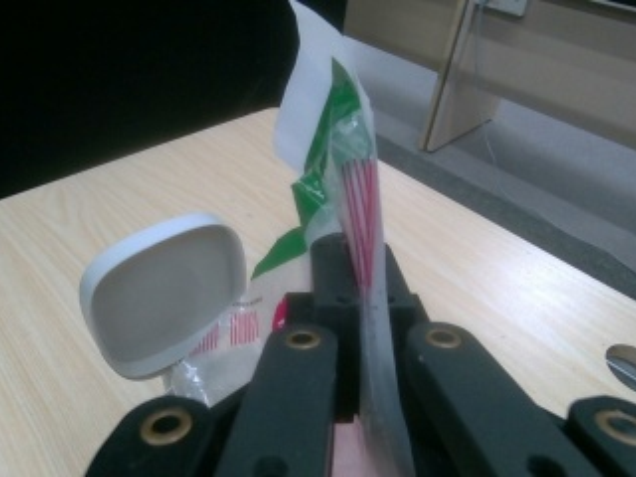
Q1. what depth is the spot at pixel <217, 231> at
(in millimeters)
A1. ~191 mm

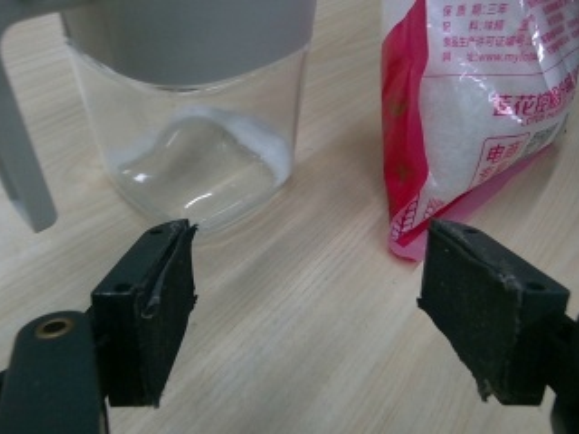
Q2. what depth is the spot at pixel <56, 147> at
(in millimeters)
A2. ~186 mm

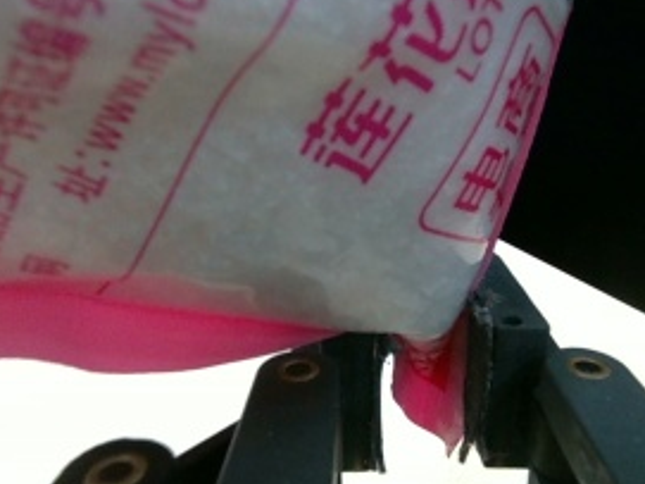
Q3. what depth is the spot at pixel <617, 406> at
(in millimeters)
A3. ~59 mm

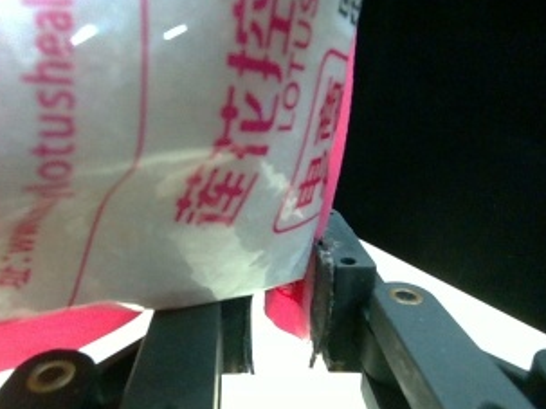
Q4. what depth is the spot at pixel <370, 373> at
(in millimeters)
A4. ~77 mm

